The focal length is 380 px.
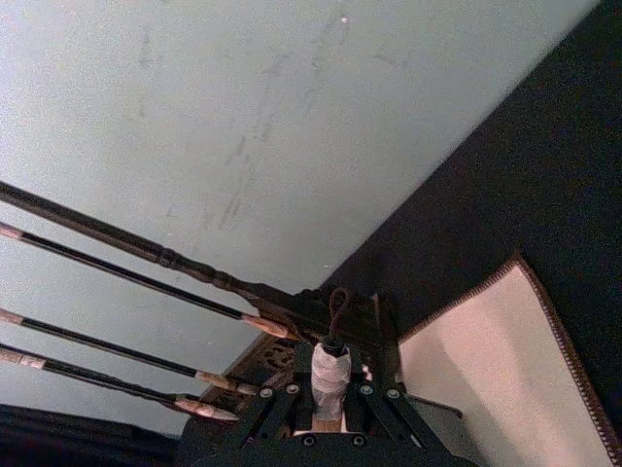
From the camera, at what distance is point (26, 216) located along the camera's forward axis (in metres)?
0.471

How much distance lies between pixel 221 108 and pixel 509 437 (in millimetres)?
336

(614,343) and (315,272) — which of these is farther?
(315,272)

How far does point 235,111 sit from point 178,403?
31.5 centimetres

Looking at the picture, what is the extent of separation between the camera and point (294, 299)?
298 millimetres

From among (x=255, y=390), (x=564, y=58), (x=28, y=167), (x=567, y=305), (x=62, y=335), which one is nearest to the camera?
(x=567, y=305)

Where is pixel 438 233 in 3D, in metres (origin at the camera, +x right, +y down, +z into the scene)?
(0.116, 0.000, 0.342)

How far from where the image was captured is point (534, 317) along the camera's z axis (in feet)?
0.739

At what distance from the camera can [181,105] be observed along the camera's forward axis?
358mm

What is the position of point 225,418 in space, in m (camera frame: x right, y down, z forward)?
(-0.095, 0.211, 0.434)

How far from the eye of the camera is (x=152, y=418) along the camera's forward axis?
3.153 feet

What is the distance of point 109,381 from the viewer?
397 mm

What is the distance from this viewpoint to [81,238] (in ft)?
1.636

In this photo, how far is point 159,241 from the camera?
49.3 centimetres

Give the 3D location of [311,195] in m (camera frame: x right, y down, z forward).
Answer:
(0.003, -0.043, 0.428)

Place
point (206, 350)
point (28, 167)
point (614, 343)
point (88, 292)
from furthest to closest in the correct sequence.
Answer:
1. point (206, 350)
2. point (88, 292)
3. point (28, 167)
4. point (614, 343)

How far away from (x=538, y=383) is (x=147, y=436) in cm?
107.6

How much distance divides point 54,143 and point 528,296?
0.450 m

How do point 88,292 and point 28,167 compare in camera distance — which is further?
point 88,292

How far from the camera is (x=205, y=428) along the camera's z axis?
779 millimetres

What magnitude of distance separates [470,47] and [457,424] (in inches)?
11.13

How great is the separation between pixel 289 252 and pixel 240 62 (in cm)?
24.4

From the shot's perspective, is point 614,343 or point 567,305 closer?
point 614,343
